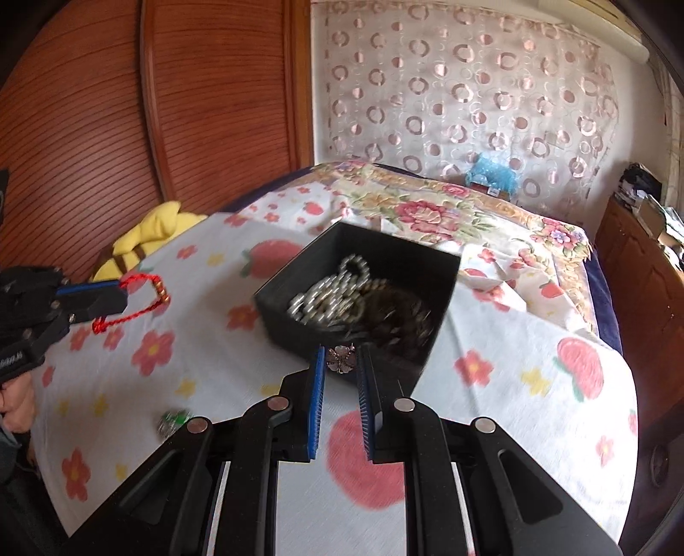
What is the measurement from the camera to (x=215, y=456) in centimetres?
6.0

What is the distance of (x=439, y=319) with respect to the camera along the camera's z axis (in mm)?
177

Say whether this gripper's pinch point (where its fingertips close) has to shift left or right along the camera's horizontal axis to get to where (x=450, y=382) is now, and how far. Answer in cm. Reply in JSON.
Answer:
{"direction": "right", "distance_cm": 8.6}

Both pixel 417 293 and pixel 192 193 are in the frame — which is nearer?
pixel 417 293

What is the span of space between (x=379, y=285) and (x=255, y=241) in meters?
0.187

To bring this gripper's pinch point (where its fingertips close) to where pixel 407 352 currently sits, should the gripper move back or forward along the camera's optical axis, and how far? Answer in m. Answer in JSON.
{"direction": "forward", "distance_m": 0.056}

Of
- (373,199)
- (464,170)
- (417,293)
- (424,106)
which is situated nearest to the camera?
(417,293)

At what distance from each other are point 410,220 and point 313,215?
0.361 m

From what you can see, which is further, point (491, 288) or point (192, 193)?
point (192, 193)

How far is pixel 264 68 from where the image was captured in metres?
0.803

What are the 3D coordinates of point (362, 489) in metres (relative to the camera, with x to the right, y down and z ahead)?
(0.014, 0.129, 0.133)

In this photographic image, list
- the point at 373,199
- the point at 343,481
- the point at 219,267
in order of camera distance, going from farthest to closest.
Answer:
the point at 373,199 → the point at 219,267 → the point at 343,481

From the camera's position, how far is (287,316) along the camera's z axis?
17.1 centimetres

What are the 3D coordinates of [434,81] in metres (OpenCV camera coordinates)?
(0.656, -1.440, 1.329)

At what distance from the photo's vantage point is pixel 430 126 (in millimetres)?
1569

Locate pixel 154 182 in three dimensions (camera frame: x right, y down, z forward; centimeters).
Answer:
(-63.7, -36.1, 68.0)

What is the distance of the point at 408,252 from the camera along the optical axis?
0.784 ft

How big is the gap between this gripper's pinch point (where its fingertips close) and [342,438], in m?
0.074

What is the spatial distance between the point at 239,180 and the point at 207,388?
1.023 m

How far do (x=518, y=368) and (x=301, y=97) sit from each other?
7.407ft

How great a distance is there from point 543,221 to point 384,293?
119.6 cm

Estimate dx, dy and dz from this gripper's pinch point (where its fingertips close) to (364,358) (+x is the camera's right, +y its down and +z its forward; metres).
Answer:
(0.009, -0.008, -0.024)

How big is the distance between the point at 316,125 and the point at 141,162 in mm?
1760

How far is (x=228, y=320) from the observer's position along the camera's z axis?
241 millimetres

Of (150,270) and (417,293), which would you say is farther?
(150,270)

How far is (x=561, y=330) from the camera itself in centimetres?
21.4

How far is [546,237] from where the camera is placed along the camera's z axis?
2.879 ft
